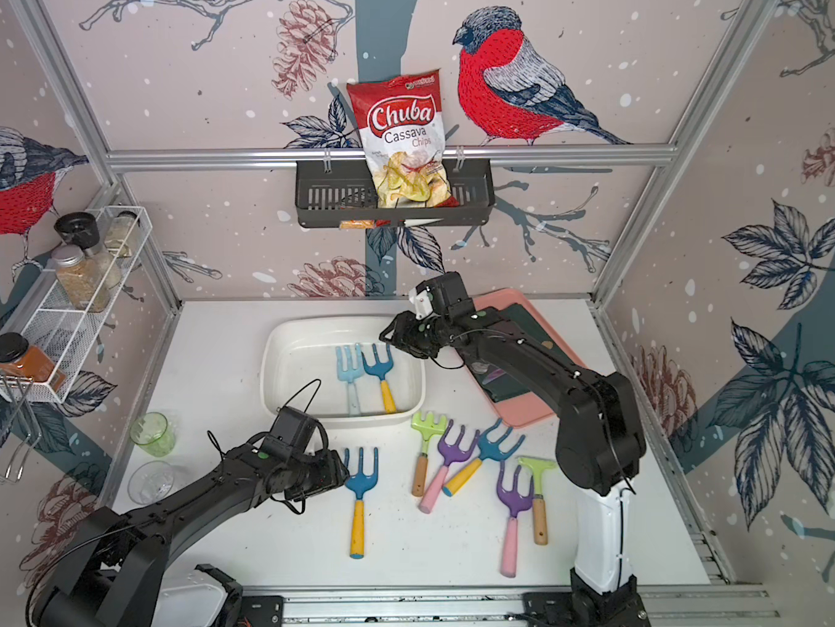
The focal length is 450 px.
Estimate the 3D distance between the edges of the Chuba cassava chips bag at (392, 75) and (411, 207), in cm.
24.1
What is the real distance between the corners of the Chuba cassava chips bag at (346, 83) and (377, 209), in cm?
23.3
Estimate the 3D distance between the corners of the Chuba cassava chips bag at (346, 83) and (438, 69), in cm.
18.1
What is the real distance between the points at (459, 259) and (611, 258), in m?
0.399
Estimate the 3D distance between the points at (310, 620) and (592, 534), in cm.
47.8
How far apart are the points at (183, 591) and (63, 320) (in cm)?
50.3
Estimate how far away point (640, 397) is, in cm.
108.6
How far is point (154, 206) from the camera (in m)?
1.072
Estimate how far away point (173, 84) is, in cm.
86.9
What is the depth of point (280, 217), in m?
1.102
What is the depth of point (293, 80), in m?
0.866
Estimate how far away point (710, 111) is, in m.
0.862
